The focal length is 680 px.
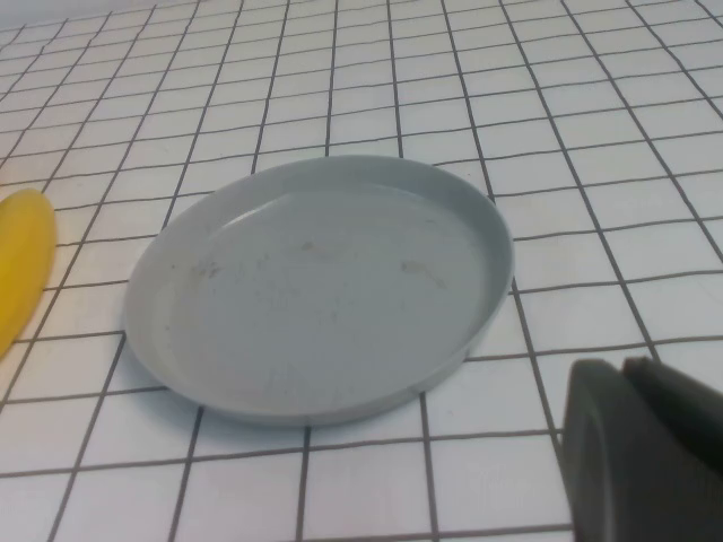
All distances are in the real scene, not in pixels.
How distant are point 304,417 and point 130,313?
110mm

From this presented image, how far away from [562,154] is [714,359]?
0.166 meters

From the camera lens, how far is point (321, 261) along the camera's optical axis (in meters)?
0.356

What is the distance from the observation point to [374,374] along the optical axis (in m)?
0.295

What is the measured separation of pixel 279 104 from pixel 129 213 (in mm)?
144

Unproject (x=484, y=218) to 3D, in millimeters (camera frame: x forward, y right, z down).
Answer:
(349, 68, -31)

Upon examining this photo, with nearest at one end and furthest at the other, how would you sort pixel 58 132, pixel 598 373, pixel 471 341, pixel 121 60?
pixel 598 373 → pixel 471 341 → pixel 58 132 → pixel 121 60

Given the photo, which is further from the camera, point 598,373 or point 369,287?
point 369,287

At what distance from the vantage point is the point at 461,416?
0.276m

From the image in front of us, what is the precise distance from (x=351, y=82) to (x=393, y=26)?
10.0 cm

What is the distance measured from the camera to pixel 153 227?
398 millimetres

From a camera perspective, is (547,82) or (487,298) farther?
(547,82)

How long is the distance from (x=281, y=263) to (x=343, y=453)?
0.404 ft

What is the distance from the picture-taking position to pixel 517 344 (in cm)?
30.1

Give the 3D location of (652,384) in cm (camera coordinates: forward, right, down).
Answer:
(10.3, 4.5, 1.6)

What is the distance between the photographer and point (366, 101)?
48.2 cm

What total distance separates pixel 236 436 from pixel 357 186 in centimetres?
17.5

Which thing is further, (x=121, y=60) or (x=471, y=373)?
(x=121, y=60)

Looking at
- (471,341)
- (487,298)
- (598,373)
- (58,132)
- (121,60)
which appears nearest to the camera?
(598,373)

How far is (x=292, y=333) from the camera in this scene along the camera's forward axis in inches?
12.55

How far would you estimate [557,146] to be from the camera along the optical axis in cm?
41.5

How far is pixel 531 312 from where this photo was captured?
31.5 centimetres

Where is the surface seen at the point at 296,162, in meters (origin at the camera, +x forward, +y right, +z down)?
(0.403, -0.033, -0.069)
